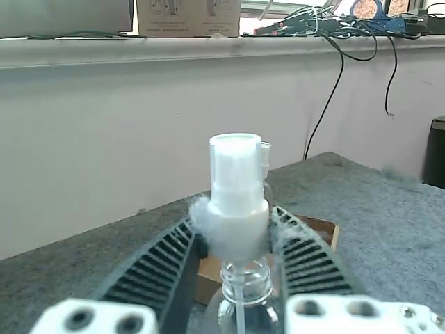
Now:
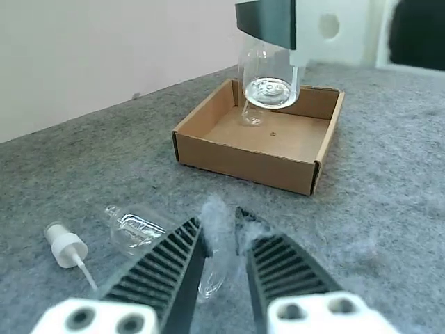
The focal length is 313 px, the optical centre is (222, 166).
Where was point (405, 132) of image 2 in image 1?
[401, 268]
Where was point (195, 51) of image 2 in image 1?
[200, 170]
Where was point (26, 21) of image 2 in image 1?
[50, 150]
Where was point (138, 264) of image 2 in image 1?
on the gripper
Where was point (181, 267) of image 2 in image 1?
on the gripper
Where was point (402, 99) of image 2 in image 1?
[396, 228]
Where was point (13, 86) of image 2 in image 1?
[27, 206]
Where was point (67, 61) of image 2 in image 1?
[82, 183]
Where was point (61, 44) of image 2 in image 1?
[79, 168]
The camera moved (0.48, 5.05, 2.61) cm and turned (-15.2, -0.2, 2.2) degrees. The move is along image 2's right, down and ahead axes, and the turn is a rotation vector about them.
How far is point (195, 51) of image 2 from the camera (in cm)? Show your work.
Same point in image 1: (200, 170)
Lens distortion: small
Corrected for the turn = (200, 170) rotated by (15.2, 0.2, -2.2) degrees = (199, 86)
Parallax in y = 86 − 51 = 35 px
Pixels from centre = 86 − 166 = -80 px
Depth = (focal length × move down − pixels from centre × move ahead) ÷ parallax = (313 × 5.05 − (-80) × 2.61) ÷ 35 = (1580.65 − (-208.8)) ÷ 35 = 1789.45 ÷ 35 = 51.1 cm
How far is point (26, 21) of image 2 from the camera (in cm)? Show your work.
Same point in image 1: (50, 150)
Lens distortion: small
Corrected for the turn = (50, 150) rotated by (15.2, 0.2, -2.2) degrees = (41, 71)
Parallax in y = 71 − 21 = 50 px
Pixels from centre = 71 − 166 = -95 px
Depth = (focal length × move down − pixels from centre × move ahead) ÷ parallax = (313 × 5.05 − (-95) × 2.61) ÷ 50 = (1580.65 − (-247.95)) ÷ 50 = 1828.6 ÷ 50 = 36.6 cm
